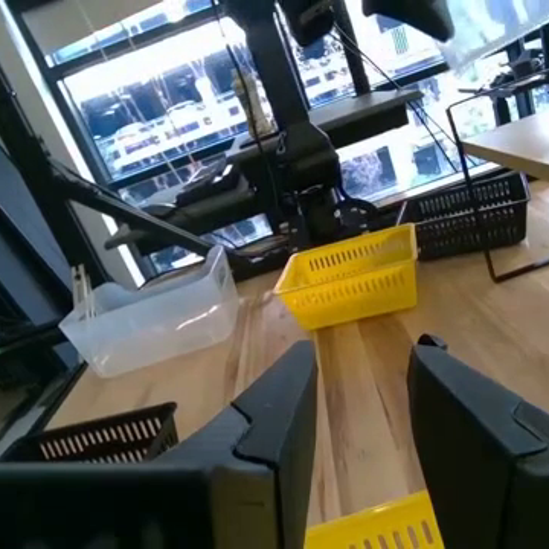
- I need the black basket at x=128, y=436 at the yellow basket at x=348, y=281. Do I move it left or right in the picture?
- right
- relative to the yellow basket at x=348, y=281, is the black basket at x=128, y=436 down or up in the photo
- down
